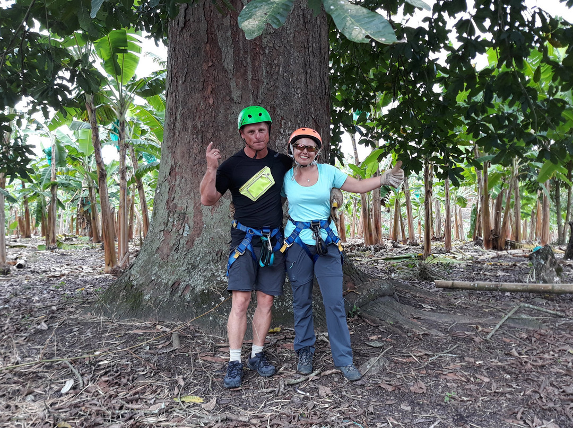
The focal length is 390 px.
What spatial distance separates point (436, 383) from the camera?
2752 millimetres

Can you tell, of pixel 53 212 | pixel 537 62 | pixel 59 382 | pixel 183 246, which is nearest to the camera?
pixel 59 382

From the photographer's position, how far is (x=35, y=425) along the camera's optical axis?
7.86 feet

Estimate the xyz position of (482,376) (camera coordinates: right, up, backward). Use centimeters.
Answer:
(141, -117, -284)

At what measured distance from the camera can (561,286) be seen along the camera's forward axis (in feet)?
13.8

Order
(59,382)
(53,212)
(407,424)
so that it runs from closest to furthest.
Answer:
(407,424)
(59,382)
(53,212)

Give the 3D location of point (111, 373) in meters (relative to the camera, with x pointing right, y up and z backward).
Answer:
(-1.31, -1.20, -2.95)

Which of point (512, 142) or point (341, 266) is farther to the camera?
point (512, 142)

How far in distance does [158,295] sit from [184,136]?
1.60 metres

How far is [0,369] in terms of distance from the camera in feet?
10.2

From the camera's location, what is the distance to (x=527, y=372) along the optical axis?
114 inches

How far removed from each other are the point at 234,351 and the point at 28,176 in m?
4.87

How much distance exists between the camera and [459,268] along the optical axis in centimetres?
761

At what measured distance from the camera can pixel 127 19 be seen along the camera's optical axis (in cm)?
348

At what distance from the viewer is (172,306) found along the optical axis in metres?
3.66

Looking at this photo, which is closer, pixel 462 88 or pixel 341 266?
pixel 341 266

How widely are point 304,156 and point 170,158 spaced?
181 centimetres

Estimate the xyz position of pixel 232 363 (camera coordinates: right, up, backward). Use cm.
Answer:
(-39, -108, -283)

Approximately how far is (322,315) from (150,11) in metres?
4.24

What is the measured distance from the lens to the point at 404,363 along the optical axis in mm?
3016

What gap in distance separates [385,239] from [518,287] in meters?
16.0

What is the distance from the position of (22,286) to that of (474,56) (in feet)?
23.9
